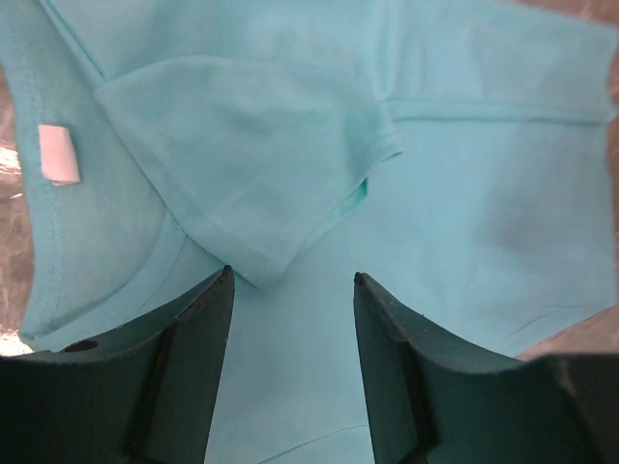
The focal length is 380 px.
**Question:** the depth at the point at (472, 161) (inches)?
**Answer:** The depth is 13.3 in.

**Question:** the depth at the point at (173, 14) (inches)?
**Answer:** The depth is 8.1 in.

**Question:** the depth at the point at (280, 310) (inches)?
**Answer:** The depth is 9.8 in.

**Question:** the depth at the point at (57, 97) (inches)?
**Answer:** The depth is 7.3 in.

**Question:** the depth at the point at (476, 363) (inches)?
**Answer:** The depth is 2.5 in.

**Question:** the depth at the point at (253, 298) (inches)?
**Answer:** The depth is 9.4 in.

